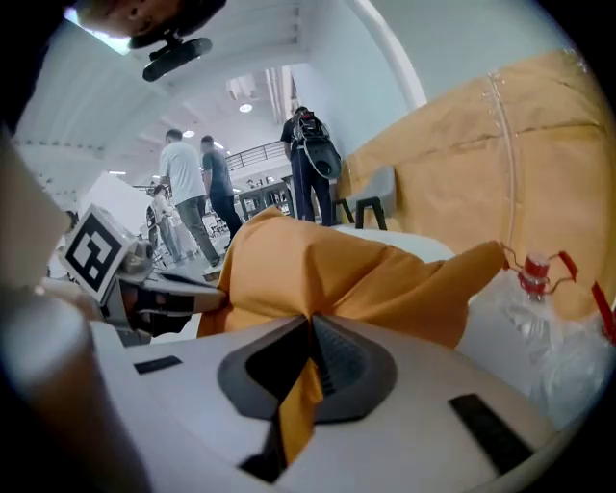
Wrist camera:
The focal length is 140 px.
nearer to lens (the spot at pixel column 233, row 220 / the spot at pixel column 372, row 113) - the spot at pixel column 372, row 113
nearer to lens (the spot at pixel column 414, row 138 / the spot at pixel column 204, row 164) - the spot at pixel column 414, row 138
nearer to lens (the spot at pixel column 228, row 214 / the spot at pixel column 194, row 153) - the spot at pixel column 194, row 153
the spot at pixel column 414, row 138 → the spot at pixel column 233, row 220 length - 2.18 m
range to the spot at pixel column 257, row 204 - 2.30 m
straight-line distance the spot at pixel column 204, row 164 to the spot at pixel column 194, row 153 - 0.34 m
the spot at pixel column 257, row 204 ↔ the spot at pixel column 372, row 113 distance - 2.04 m
